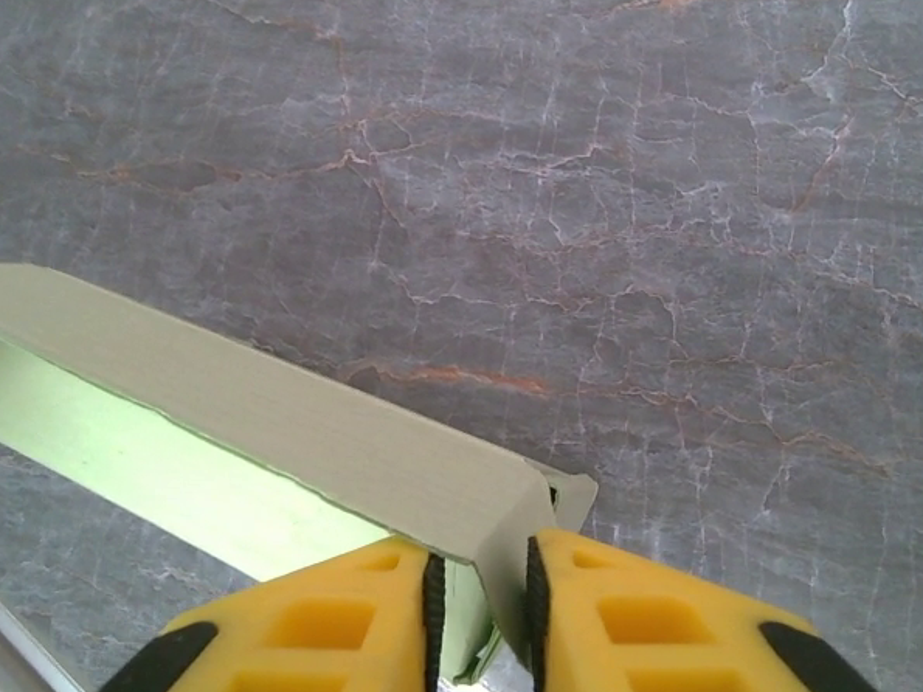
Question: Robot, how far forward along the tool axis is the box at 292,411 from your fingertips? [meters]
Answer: Something like 0.027 m.

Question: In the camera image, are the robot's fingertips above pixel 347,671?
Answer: Yes.

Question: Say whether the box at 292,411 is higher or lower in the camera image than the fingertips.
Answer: The box at 292,411 is higher in the camera image.

